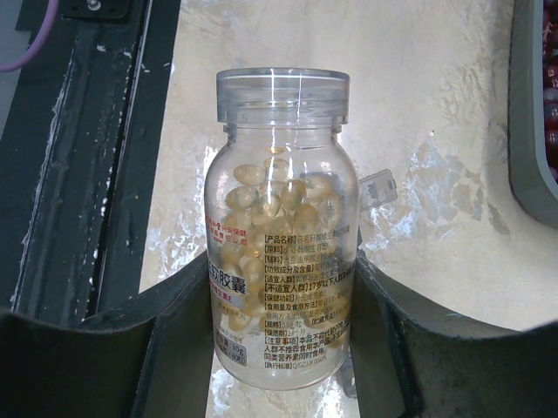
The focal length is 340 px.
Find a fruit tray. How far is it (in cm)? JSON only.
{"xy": [534, 109], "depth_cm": 28.7}
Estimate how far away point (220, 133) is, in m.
0.341
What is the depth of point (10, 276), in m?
0.294
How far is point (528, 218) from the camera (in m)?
0.322
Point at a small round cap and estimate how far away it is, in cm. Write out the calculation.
Pixel: (255, 96)
Endpoints: (217, 95), (348, 98)
Apparent size = √((348 - 217)² + (98 - 95)²) = 131 px
Real size ≈ 3.7 cm
Distance from the camera = focal length × real size / apparent size = 340 × 3.7 / 131 = 9.6 cm
